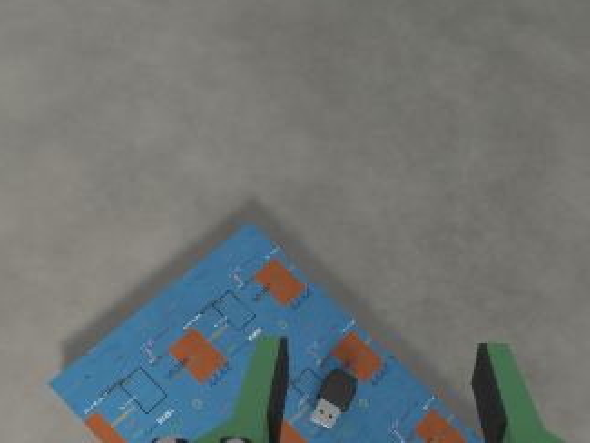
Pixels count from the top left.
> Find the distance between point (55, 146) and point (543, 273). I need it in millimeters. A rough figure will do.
312 mm
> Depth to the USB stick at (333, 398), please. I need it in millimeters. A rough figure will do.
282 mm
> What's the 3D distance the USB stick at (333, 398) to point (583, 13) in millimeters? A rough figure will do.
409 mm
